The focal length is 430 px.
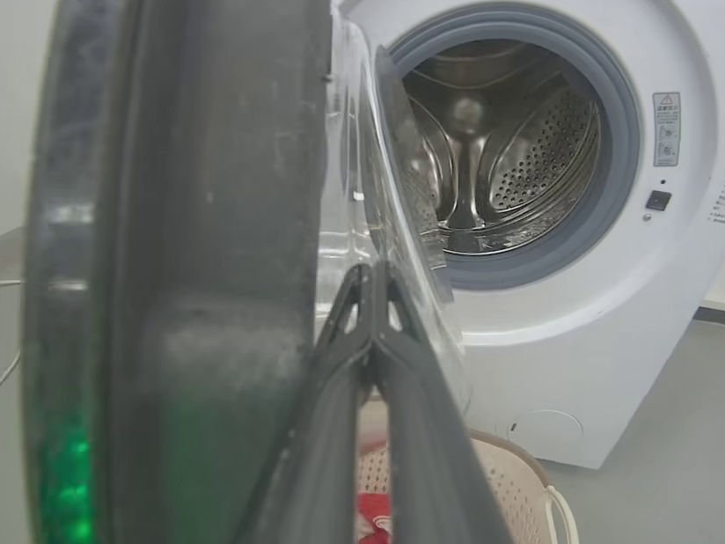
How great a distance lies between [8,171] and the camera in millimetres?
990

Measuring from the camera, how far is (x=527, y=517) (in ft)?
1.79

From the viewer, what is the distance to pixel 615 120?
44.4 centimetres

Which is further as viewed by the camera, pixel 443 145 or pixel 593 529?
pixel 443 145

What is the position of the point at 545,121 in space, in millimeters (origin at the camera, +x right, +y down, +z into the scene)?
(340, -279, 771)

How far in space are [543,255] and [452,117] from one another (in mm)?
408

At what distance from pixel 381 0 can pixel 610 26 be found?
0.770ft

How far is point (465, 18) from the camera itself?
0.43m

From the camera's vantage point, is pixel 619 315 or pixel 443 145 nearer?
pixel 619 315

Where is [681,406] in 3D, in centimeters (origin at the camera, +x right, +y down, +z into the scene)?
(66.7, 28.3, 87.0)

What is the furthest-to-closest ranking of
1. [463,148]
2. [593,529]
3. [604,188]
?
[463,148] > [593,529] > [604,188]

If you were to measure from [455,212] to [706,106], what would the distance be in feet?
1.77

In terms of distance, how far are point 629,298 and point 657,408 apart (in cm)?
49.3

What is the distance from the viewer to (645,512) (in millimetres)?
668

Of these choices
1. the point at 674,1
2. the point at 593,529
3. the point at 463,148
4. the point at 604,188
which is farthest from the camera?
the point at 463,148

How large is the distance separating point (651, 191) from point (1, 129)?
4.073 ft

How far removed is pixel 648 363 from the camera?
22.57 inches

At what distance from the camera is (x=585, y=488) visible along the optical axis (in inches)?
27.49

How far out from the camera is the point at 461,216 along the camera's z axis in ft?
3.06

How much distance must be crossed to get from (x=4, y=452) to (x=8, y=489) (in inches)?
2.75

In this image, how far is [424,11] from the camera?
0.43m

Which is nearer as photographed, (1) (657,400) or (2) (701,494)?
(2) (701,494)

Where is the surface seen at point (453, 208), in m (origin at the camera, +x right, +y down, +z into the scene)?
(0.197, -0.138, 0.923)
